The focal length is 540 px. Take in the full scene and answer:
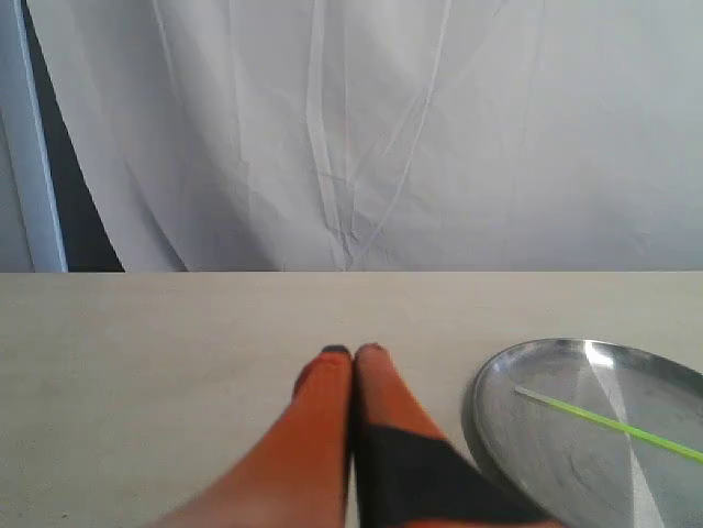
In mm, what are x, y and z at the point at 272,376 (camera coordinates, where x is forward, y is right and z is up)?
(498, -71, -126)

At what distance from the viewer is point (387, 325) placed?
1.928 ft

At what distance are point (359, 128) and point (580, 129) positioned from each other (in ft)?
1.09

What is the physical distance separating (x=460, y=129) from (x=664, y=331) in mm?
366

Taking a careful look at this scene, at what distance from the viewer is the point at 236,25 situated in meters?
0.67

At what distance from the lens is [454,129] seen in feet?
2.56

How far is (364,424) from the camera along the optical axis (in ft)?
0.29

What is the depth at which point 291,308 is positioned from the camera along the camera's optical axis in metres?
0.61

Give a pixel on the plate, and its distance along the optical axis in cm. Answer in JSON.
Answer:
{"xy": [571, 463], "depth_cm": 42.0}

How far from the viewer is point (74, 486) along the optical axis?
0.38m

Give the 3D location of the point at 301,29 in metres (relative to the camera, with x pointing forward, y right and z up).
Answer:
(0.684, -0.061, 0.265)

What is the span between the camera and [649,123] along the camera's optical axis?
816 millimetres

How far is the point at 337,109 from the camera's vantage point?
0.74 meters

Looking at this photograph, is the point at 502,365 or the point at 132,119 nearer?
the point at 502,365

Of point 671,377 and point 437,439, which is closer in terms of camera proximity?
point 437,439

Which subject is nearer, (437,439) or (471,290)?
(437,439)

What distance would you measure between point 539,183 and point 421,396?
47.9 cm

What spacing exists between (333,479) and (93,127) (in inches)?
29.04
